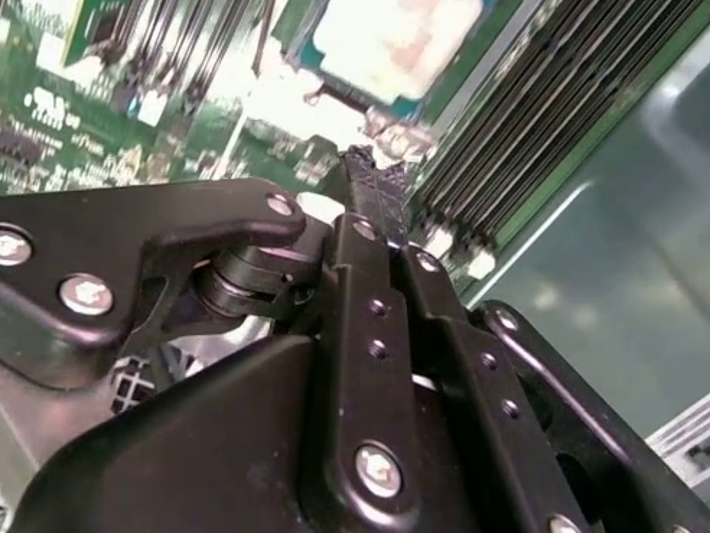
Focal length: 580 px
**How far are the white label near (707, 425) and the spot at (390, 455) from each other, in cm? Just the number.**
11.0

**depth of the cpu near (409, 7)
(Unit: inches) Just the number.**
6.9

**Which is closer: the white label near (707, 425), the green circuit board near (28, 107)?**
white label

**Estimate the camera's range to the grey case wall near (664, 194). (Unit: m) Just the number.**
0.182

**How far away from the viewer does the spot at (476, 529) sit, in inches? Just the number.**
2.9

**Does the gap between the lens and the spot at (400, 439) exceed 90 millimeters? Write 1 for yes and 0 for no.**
0

